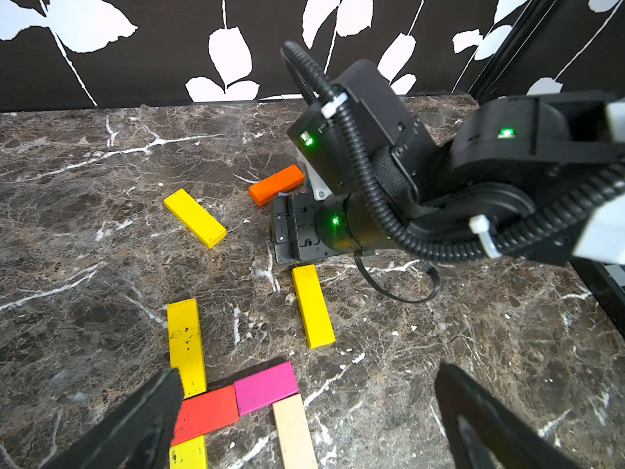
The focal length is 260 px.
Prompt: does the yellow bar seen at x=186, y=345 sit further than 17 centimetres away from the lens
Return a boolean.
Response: true

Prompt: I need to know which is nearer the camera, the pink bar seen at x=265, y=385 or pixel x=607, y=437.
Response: pink bar seen at x=265, y=385

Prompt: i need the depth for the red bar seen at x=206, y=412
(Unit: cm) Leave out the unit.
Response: 24.6

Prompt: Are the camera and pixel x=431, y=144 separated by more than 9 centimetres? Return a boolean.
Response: true

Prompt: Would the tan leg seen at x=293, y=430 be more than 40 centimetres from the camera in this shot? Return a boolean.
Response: false

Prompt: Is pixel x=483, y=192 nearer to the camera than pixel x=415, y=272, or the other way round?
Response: pixel x=483, y=192

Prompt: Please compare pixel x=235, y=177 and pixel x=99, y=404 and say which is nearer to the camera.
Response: pixel x=99, y=404

